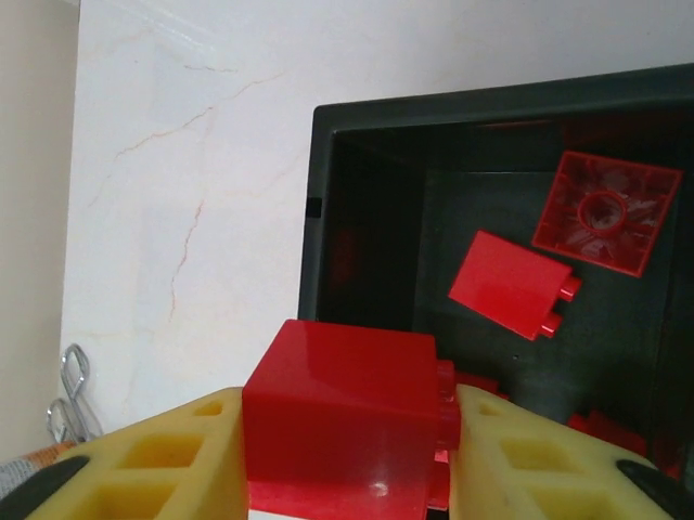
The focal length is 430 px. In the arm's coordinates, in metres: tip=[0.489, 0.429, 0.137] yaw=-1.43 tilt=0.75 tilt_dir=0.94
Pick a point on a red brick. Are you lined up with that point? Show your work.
Red brick: pixel (347, 412)
Where the gripper would land if it went straight down: (351, 412)
Offset right in the picture: about 0.009 m
Offset up in the picture: about 0.006 m
Picture right, in the arm's axes = (cos(yaw), sin(yaw)) = (cos(-1.43), sin(-1.43)) = (0.140, -0.990)
Picture up, in the arm's axes = (-sin(yaw), cos(yaw)) = (0.990, 0.140)
Move = offset right * picture right + offset up * picture up = 0.009 * (0.140, -0.990) + 0.006 * (0.990, 0.140) = (0.007, -0.008) m
Goal = tip + move = (0.489, 0.429) + (0.007, -0.008) = (0.496, 0.421) m
Distance to move = sqrt(0.007^2 + (-0.008)^2) = 0.011 m
Lined up (within 0.02 m)? 0.011 < 0.02, so yes
